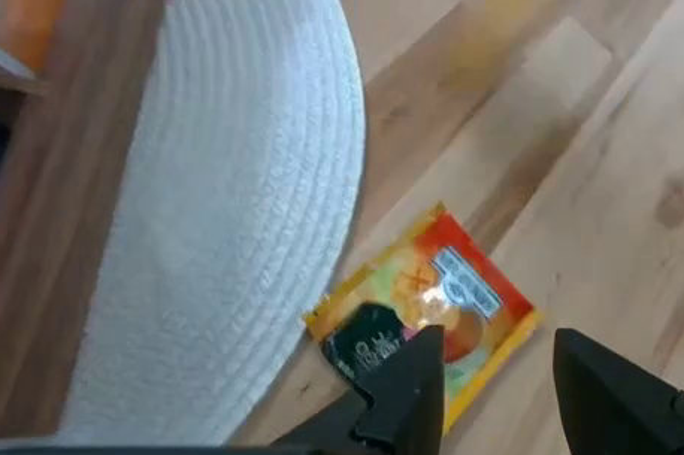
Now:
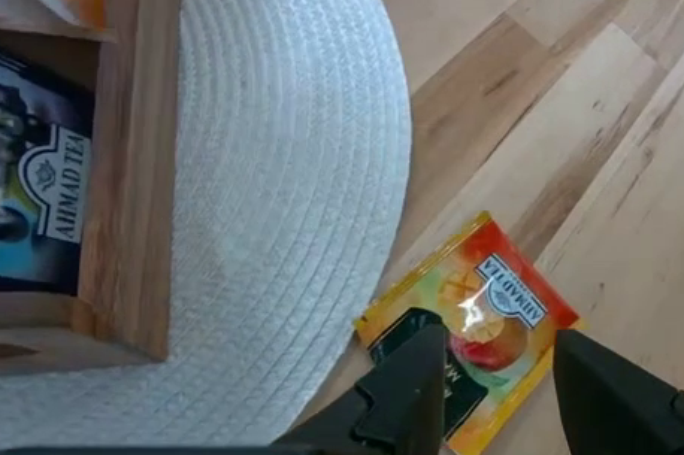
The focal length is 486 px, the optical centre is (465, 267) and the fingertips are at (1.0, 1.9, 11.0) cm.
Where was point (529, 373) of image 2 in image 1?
[484, 365]
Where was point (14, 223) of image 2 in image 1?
out of view
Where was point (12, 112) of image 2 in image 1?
out of view
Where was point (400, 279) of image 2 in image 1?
[352, 274]
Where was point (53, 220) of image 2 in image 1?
out of view
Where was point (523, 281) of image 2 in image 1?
[478, 273]
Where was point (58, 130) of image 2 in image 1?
out of view
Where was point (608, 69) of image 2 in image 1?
[564, 61]
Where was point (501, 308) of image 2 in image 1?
[456, 300]
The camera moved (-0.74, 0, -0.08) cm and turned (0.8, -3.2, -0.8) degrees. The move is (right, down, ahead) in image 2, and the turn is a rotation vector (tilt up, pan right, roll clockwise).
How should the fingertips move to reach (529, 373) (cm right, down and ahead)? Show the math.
Same point in image 1: (484, 365)
Lens distortion: small
Corrected for the turn = (484, 365) rotated by (-0.8, 3.2, 0.8) degrees = (510, 373)
Parallax in x = 510 - 529 = -19 px
Pixels from centre = 510 - 465 = 45 px
Depth = (focal length * move right - pixels from centre * move ahead) / parallax = (486 * (-0.74) - 45 * (-0.08)) / (-19) = (-359.64 - (-3.6)) / (-19) = -356.04 / (-19) = 18.7 cm
Right of the camera = (x - centre x) * depth / focal length = (529 - 465) * 18.7 / 486 = 2.5 cm
Down from the camera = (y - centre y) * depth / focal length = (373 - 267) * 18.7 / 486 = 4.1 cm
Offset = (right, down, depth) - fingertips = (2.5, 4.1, 18.7) - (1.0, 1.9, 11.0) = (1.5, 2.2, 7.7) cm
Between the fingers? no
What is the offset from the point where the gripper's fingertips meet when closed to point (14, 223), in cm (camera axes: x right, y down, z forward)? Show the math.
Same point in image 1: out of view, so can't triangulate
Depth by eye ~ 10.9 cm
Right of the camera ~ -10.3 cm
Down from the camera ~ -1.0 cm
Offset = (right, down, depth) - fingertips = (-10.3, -1.0, 10.9) - (1.0, 1.9, 11.0) = (-11.3, -2.9, -0.1) cm
Between the fingers? no
